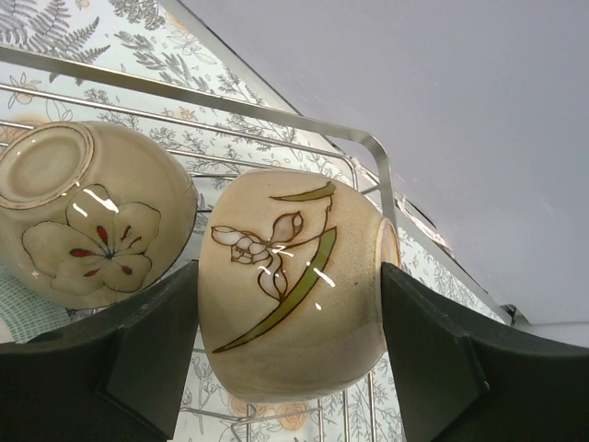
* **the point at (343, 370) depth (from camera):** 0.141 m
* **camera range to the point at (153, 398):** 0.095 m
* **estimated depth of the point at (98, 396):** 0.069 m
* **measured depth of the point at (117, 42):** 0.318 m
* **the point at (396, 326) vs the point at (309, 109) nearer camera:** the point at (396, 326)
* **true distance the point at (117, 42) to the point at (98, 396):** 0.338 m
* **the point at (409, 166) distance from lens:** 0.390 m
